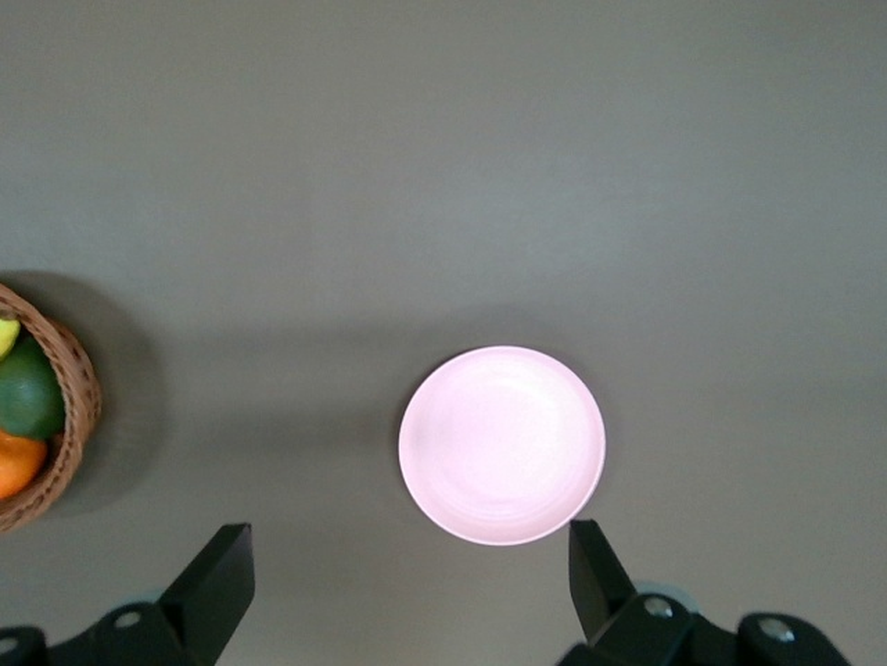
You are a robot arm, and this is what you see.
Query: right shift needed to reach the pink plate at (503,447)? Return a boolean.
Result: true
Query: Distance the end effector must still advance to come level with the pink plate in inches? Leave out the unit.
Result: 13.9
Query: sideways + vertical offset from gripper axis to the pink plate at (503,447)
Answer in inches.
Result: 2.7 right; 3.6 down
